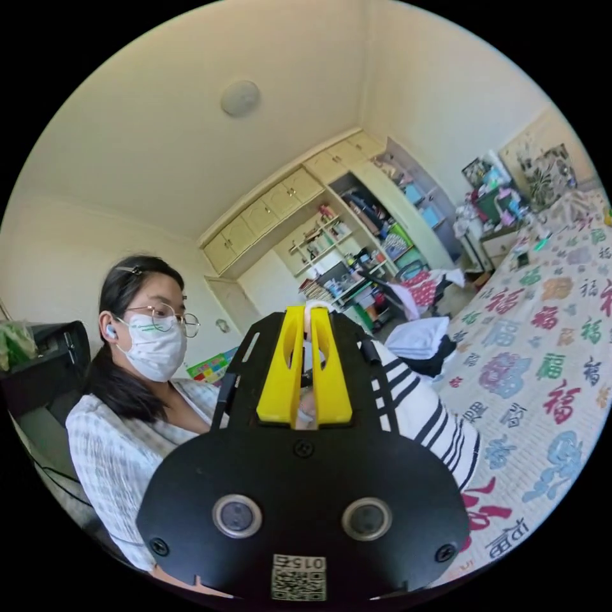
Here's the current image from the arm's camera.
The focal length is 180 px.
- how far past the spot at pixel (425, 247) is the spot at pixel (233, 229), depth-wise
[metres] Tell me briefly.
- 0.33 meters more distance.
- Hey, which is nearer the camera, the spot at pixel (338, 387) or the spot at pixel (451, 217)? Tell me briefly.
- The spot at pixel (338, 387) sits closer.
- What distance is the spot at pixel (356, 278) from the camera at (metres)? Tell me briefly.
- Approximately 2.08 meters.
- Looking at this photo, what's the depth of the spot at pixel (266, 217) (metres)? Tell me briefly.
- 2.06 meters, roughly.
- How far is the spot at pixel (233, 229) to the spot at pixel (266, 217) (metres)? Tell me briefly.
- Around 0.48 meters, point to point.
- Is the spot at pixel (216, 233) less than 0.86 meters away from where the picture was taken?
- No
